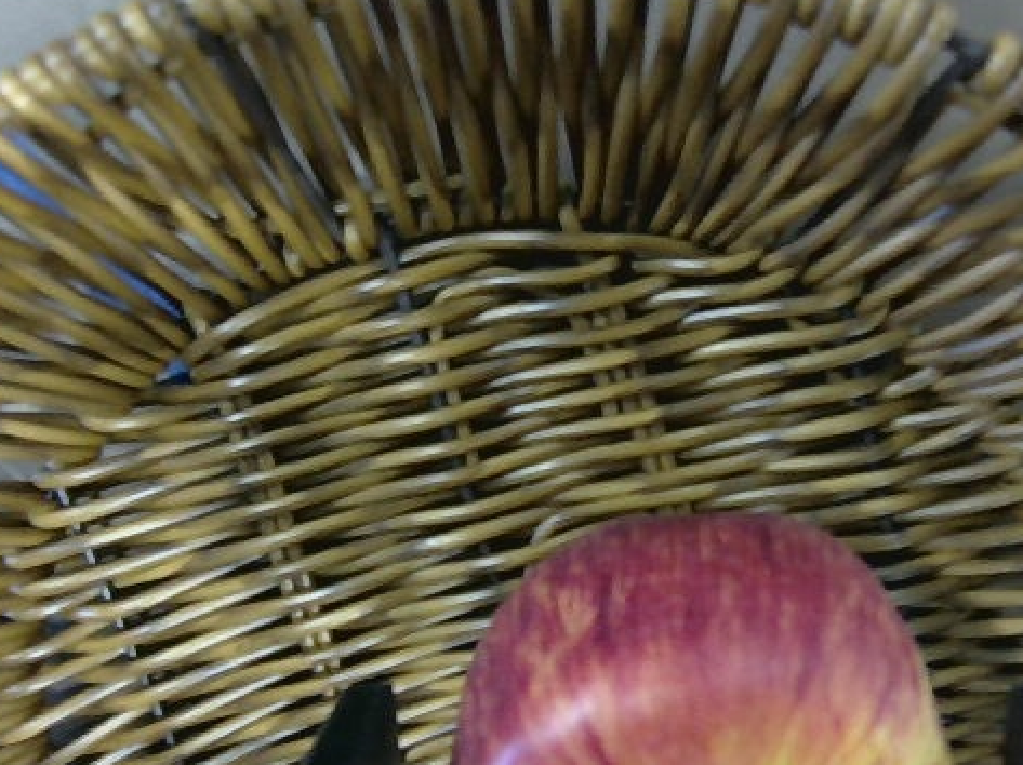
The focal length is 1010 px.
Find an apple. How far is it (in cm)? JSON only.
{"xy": [699, 727], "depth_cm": 13.0}
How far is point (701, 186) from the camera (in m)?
0.166
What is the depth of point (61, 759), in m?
0.190
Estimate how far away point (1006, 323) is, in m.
0.170
